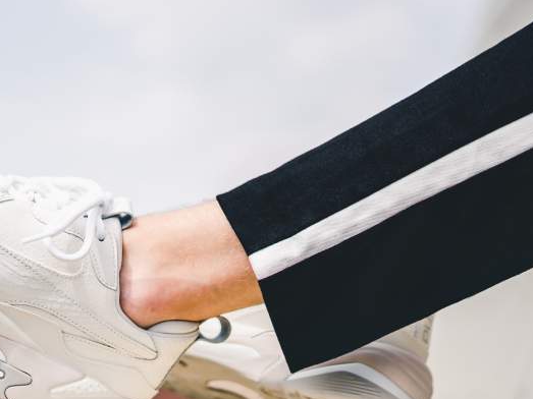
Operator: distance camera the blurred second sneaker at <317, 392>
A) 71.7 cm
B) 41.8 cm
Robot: A
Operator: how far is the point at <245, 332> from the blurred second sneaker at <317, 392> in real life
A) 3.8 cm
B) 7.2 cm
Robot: B
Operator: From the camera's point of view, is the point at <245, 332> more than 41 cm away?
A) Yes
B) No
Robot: A
